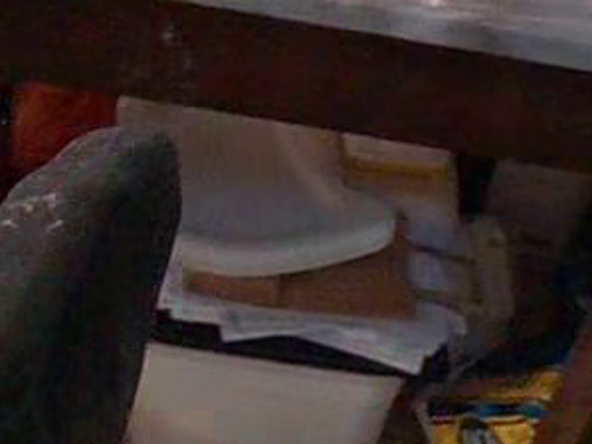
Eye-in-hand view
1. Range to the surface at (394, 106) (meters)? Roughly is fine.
~0.43 m
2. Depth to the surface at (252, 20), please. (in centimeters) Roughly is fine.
~40 cm
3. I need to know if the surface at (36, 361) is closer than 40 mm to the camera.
no
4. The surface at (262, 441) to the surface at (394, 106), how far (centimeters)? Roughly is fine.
~60 cm
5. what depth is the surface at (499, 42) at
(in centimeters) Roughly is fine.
~39 cm
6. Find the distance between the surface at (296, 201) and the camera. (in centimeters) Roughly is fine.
~84 cm
